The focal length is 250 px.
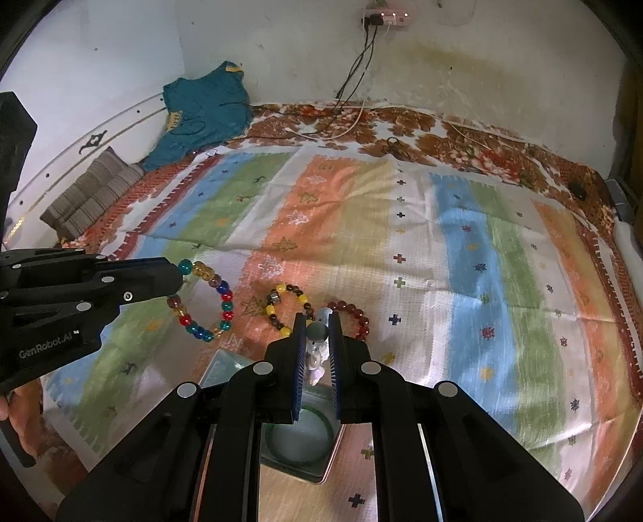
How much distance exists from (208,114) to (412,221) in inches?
33.56

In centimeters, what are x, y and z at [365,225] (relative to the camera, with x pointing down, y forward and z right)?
(-6.6, 43.4, 8.0)

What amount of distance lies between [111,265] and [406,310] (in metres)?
0.32

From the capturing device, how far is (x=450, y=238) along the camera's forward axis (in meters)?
0.41

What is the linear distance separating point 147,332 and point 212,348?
119 mm

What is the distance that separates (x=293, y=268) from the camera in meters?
0.37

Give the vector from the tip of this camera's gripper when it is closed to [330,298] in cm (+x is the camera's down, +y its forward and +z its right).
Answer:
(1.3, 21.4, 1.3)

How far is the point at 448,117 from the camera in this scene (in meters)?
0.72

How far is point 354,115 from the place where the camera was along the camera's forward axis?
79.4 centimetres

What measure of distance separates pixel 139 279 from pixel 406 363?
0.28 meters

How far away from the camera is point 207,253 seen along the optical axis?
38.4cm

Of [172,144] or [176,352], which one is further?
[172,144]

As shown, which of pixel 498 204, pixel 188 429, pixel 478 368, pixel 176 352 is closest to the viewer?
pixel 188 429

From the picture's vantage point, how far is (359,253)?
1.265ft

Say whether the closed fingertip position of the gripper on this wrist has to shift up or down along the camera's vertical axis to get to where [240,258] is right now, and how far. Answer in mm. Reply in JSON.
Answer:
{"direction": "up", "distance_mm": 43}

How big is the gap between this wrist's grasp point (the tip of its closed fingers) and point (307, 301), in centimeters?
21.2

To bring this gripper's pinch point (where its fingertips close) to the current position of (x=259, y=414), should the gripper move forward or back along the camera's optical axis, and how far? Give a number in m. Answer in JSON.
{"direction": "back", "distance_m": 0.064}

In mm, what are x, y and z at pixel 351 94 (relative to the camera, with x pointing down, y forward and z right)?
(-664, 808, 122)

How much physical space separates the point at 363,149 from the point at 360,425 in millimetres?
669

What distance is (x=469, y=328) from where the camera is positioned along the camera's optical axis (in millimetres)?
289

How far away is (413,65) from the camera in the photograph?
636 millimetres

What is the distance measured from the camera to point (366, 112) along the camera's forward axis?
0.79m

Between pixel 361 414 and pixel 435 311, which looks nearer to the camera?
pixel 361 414

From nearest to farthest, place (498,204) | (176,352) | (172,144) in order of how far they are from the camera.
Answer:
(176,352)
(498,204)
(172,144)

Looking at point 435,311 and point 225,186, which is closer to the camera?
point 435,311

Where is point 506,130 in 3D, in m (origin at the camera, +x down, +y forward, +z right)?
(-0.521, 0.662, 0.731)

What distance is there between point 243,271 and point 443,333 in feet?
0.99
